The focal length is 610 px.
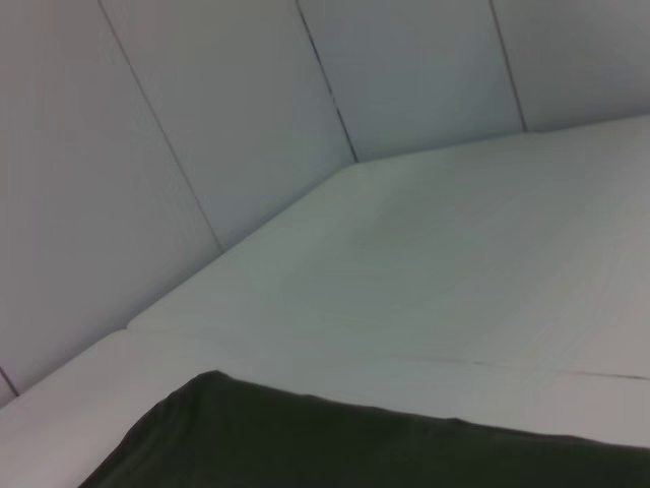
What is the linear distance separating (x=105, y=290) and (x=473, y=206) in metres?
0.549

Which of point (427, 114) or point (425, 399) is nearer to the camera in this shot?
point (425, 399)

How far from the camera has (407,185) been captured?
1012 millimetres

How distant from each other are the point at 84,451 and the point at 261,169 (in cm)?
65.1

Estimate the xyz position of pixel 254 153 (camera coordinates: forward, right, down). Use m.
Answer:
(1.139, -0.141, -0.173)

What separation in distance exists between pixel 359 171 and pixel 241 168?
249mm

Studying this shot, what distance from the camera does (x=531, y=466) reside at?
0.379 meters

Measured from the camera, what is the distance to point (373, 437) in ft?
1.503

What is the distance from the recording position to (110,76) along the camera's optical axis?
948 mm

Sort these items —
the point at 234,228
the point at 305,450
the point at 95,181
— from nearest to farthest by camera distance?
1. the point at 305,450
2. the point at 95,181
3. the point at 234,228

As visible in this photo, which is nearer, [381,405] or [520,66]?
[381,405]

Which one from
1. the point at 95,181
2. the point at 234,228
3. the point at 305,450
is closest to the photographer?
the point at 305,450

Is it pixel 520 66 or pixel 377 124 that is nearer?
pixel 520 66

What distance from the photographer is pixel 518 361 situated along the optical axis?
478mm

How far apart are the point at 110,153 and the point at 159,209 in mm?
116

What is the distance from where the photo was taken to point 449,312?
58.5cm

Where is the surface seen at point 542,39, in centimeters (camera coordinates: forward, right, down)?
(92.8, 31.7, -30.9)

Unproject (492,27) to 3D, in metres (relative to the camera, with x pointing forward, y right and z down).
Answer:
(0.971, 0.253, -0.342)

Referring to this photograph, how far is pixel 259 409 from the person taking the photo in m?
0.550

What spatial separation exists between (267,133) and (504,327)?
0.744 metres

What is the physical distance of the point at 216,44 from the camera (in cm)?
108.9

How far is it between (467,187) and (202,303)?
16.34 inches

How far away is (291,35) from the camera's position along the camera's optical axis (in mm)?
1206
